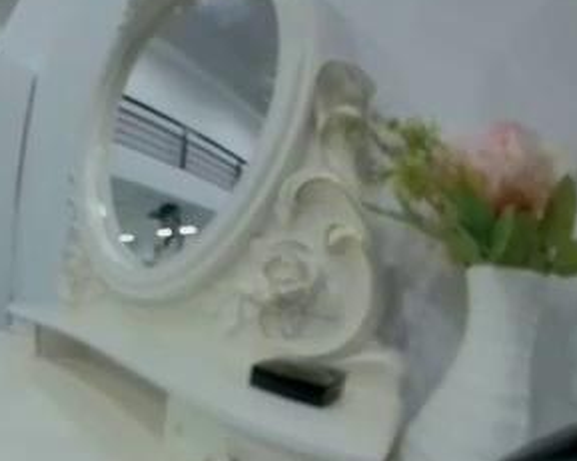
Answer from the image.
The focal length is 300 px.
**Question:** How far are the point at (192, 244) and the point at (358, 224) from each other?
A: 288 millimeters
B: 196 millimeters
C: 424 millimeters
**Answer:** B: 196 millimeters

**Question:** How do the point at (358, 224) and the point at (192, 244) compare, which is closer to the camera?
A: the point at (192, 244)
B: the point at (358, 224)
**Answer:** B: the point at (358, 224)

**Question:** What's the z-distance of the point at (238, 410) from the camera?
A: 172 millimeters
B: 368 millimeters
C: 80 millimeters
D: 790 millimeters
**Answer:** A: 172 millimeters

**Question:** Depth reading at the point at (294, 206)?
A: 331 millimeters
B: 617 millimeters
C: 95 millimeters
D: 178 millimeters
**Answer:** A: 331 millimeters

